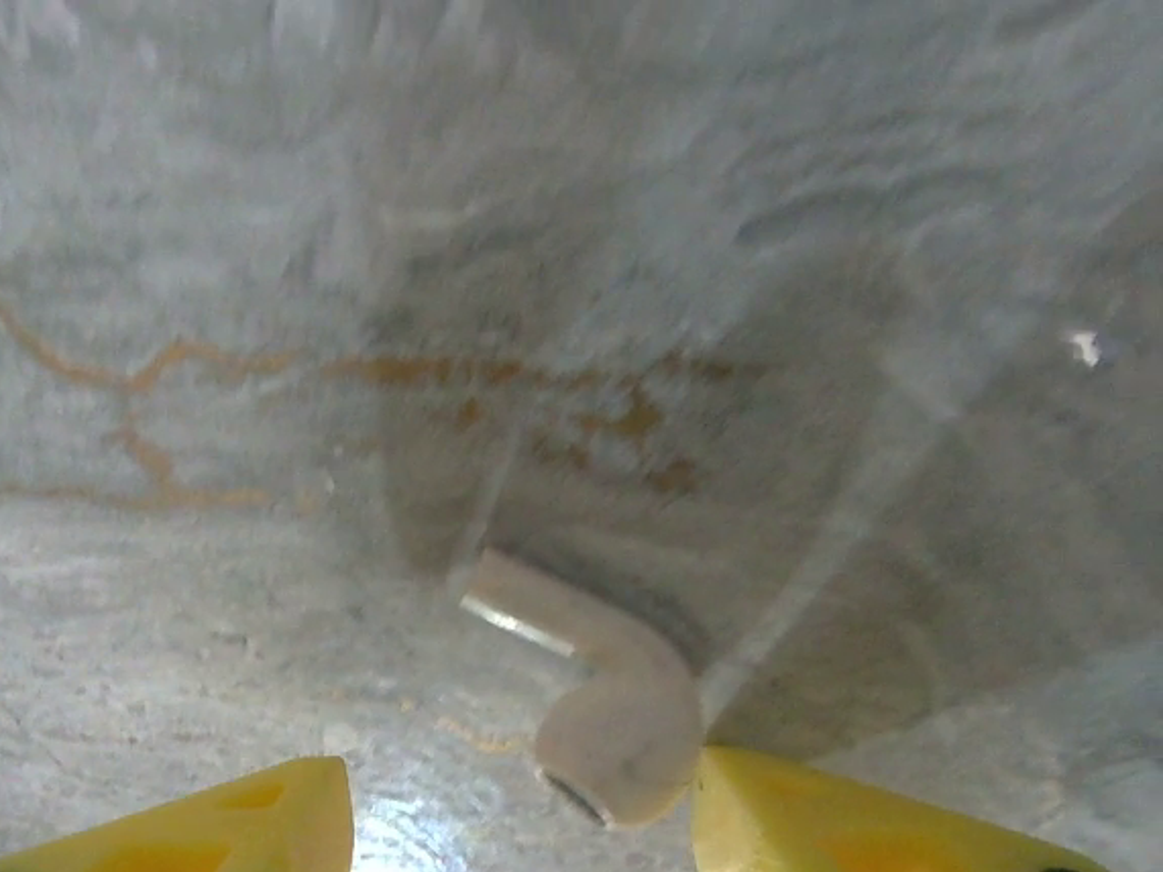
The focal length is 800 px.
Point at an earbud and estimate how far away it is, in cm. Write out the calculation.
Position in the image: (618, 744)
Opposite edges: (548, 576), (659, 818)
Size in the image = sqrt((659 - 548)^2 + (818 - 576)^2) = 266 px
Physical size ≈ 2.5 cm
Depth = focal length * physical size / size in the image = 800 * 2.5 / 266 = 7.5 cm
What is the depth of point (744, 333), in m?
0.062
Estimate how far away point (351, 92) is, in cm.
5.8
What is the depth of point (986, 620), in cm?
7.2
